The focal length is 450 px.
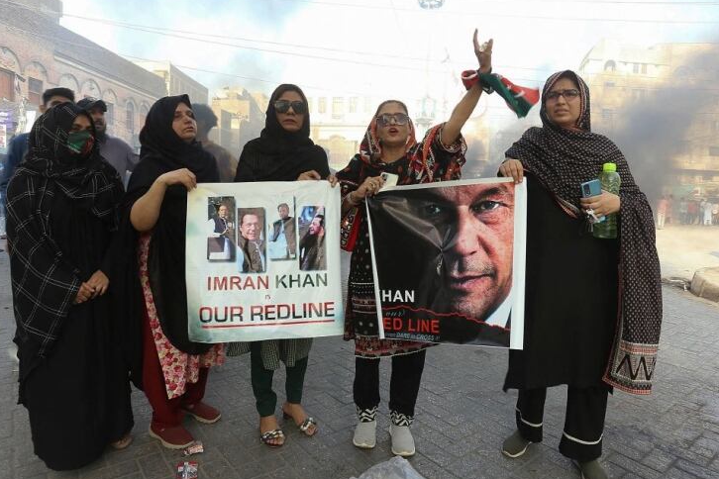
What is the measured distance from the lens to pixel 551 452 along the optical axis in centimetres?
263

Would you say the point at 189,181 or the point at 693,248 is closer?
the point at 189,181

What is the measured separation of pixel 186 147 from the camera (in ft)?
8.44

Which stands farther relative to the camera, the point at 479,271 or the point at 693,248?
the point at 693,248

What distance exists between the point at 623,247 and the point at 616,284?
22 centimetres

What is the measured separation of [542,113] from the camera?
2345 mm

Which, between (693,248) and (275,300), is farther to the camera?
(693,248)

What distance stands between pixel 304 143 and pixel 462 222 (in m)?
1.04

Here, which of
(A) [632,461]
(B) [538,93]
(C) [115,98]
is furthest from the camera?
(C) [115,98]

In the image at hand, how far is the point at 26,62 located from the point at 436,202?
1126 inches

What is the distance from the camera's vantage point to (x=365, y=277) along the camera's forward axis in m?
2.51

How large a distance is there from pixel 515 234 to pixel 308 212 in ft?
3.55

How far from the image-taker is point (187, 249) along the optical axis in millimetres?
2400

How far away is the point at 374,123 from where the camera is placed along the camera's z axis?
8.23 ft

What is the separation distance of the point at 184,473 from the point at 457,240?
73.1 inches

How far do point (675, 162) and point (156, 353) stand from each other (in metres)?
27.5

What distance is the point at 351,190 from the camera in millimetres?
2622

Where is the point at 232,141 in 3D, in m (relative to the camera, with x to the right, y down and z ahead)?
(-9.74, -7.54, 34.89)

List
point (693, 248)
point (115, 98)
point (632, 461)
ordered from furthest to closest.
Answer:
point (115, 98) → point (693, 248) → point (632, 461)

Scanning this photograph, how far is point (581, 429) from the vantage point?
233 cm

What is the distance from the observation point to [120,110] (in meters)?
30.4

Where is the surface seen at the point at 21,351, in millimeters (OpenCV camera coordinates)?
(-1685, 560, 2266)

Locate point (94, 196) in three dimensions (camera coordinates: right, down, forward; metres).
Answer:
(-1.34, -0.22, 2.30)
